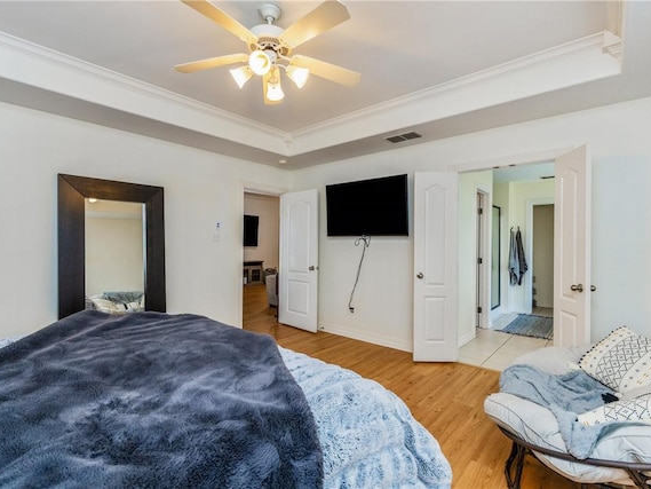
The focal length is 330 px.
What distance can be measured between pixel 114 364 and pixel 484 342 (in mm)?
4055

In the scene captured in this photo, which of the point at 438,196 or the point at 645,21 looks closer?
the point at 645,21

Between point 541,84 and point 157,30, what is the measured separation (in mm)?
2783

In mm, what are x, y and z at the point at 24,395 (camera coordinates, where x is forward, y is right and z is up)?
(1098, -1008, -506)

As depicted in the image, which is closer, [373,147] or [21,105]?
[21,105]

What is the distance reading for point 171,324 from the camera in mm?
2051

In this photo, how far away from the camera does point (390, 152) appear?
401cm

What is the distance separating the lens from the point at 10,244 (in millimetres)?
2665

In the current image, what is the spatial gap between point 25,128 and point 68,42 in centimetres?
94

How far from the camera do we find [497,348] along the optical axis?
392cm

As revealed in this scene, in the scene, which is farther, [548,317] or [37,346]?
[548,317]

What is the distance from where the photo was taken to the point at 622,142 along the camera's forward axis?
2.64 metres

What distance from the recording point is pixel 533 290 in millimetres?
6590

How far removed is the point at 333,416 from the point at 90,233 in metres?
3.03

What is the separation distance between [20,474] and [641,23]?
2.99m

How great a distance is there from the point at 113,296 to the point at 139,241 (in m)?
0.58

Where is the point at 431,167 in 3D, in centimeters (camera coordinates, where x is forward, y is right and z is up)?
(371, 120, 87)

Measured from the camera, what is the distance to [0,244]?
8.59 feet

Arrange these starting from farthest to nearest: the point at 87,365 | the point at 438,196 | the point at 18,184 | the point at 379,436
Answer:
1. the point at 438,196
2. the point at 18,184
3. the point at 87,365
4. the point at 379,436

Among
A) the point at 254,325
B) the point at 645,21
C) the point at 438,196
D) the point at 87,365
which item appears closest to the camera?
the point at 87,365

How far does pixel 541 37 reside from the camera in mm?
2229

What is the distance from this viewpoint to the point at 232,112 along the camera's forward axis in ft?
11.4

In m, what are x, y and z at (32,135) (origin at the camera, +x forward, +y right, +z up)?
(2.77, -2.47, 0.92)
